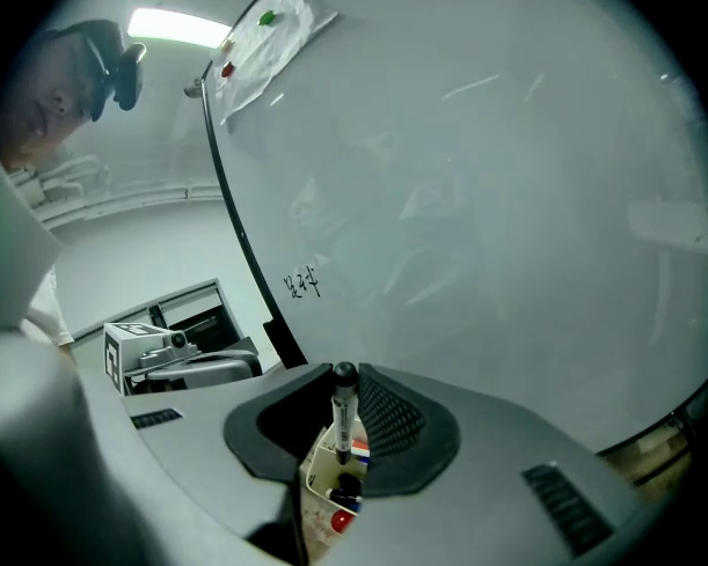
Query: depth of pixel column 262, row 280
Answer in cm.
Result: 20 cm
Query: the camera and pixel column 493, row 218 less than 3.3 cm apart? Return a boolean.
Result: false
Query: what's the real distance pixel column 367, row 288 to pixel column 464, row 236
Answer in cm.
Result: 8 cm
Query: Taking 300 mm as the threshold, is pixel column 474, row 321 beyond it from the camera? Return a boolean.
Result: false
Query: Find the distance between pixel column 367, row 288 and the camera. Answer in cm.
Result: 14 cm
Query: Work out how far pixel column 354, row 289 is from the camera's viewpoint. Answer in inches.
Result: 6 in
